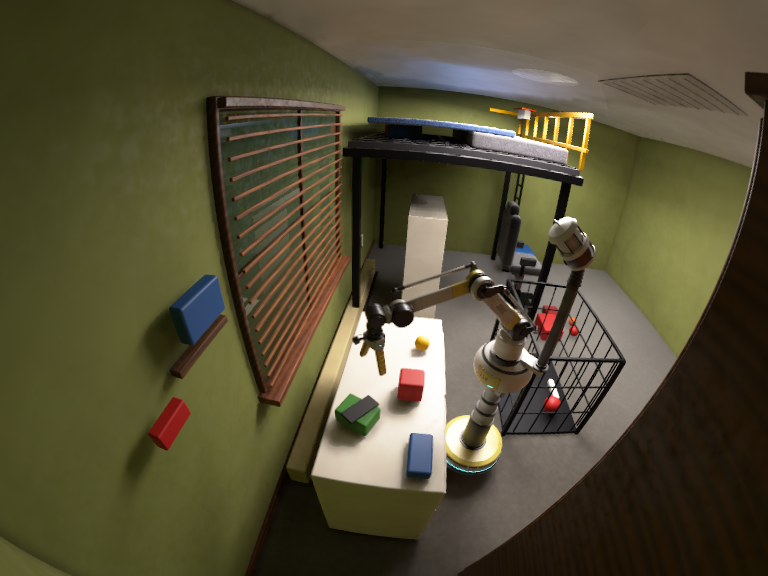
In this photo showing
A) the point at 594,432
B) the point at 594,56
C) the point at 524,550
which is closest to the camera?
the point at 524,550

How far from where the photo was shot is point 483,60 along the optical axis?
181.6 cm

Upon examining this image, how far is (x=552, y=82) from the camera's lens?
6.668 ft

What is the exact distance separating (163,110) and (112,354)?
0.700m

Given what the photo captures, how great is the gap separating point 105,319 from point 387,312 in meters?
0.933

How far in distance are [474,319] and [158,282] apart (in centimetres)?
343.0

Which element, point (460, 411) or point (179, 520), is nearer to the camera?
point (179, 520)

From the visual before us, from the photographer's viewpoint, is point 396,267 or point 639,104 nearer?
point 639,104

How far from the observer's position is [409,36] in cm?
143.1

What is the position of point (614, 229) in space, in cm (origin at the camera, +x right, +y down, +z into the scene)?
(431.0, -109.4, 475.0)

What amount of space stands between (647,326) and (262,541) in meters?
5.321

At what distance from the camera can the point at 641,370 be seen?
9.283 feet

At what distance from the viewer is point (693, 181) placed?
2673 mm

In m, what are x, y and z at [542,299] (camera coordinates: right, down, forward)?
(2.281, 0.166, 4.159)

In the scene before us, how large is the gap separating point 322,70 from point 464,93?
3132mm

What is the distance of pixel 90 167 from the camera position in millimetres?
470

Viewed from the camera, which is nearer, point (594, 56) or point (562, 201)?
point (594, 56)

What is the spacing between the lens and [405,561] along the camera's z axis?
56.13 inches

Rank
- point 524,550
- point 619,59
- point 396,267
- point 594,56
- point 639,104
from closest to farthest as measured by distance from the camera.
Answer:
point 524,550 < point 619,59 < point 594,56 < point 639,104 < point 396,267

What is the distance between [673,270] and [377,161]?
16.153 feet

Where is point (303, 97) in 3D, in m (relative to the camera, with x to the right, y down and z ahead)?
(-0.494, -1.169, 1.654)

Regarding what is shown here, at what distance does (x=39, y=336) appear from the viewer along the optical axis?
0.374 meters

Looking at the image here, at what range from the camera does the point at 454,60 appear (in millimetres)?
1967
